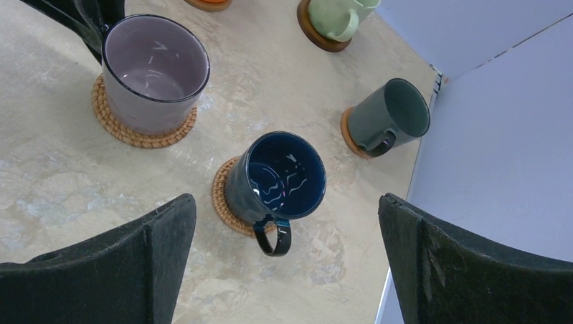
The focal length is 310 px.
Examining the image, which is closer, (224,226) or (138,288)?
(138,288)

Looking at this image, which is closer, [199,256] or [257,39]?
[199,256]

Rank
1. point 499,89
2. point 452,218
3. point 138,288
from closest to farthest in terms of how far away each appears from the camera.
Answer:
point 138,288
point 452,218
point 499,89

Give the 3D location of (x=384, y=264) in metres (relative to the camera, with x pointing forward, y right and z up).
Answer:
(0.446, 0.141, -0.149)

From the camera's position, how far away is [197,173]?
355mm

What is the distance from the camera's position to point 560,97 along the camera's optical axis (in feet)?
1.43

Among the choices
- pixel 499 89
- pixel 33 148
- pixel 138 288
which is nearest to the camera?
pixel 138 288

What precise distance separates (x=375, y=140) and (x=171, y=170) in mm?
269

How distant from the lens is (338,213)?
434 mm

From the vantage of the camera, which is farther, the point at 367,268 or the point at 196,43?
the point at 367,268

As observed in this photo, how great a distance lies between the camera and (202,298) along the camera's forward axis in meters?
0.32

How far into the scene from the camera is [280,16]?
19.61 inches

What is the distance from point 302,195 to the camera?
1.123 ft

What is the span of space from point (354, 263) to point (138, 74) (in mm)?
354

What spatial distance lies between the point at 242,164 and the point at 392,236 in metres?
0.19

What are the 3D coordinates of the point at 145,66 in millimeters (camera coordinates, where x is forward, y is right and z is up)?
(331, -148, 101)

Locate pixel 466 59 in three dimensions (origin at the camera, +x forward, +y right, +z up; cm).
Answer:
(66.3, 38.7, 21.9)

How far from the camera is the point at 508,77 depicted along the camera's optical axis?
55.7 cm

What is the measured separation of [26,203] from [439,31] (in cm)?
72.6

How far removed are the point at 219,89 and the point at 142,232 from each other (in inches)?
12.96

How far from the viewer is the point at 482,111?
554 mm

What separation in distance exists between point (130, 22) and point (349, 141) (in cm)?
32.3

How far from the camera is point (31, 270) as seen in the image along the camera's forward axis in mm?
57
